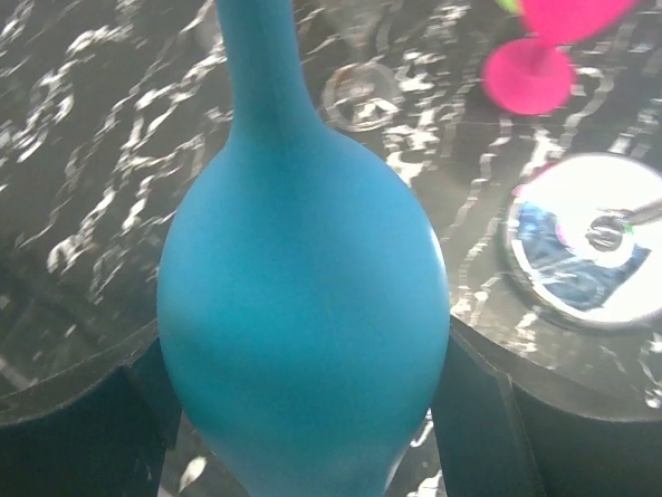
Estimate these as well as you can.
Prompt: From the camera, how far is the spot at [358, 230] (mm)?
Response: 84

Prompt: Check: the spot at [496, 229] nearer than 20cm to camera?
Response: Nope.

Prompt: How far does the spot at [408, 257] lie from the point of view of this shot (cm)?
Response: 9.1

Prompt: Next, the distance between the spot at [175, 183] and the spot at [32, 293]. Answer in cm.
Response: 16.8

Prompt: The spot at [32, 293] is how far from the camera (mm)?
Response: 439

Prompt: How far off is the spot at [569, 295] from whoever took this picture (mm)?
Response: 371

